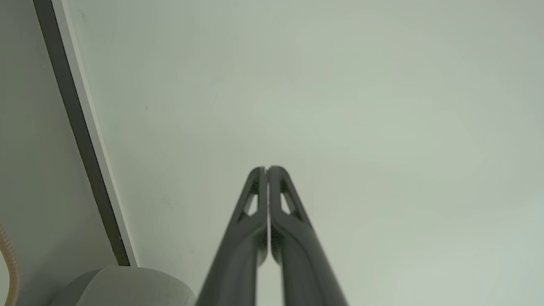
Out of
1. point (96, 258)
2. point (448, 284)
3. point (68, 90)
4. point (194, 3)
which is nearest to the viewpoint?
point (194, 3)

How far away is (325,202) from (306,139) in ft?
0.662

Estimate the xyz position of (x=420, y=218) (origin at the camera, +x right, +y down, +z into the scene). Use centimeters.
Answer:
(41.7, 18.6, 84.6)

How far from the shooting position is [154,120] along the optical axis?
71.0 cm

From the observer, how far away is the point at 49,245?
2.151 feet

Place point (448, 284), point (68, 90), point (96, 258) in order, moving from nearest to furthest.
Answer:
point (68, 90)
point (96, 258)
point (448, 284)

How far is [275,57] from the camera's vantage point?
0.634 m

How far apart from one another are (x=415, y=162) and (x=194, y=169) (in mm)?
562

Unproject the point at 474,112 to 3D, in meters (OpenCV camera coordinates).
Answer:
(0.463, -0.094, 0.687)

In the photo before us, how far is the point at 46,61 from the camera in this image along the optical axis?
62.9 cm

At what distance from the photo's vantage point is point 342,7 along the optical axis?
587 mm

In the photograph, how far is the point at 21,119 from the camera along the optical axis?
571 mm

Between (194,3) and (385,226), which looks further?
(385,226)

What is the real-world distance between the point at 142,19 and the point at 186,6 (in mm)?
98

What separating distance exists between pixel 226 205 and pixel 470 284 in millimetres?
842

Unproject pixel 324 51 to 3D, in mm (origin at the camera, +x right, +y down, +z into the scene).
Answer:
(112, -214, 629)

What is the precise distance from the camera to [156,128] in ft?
2.360

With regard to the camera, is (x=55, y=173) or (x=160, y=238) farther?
(x=160, y=238)

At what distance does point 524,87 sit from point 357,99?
0.367 meters

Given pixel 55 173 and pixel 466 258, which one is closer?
pixel 55 173

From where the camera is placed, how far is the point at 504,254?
2.971ft

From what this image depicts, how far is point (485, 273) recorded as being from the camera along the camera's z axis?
0.949 meters

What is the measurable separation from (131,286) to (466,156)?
85.3cm
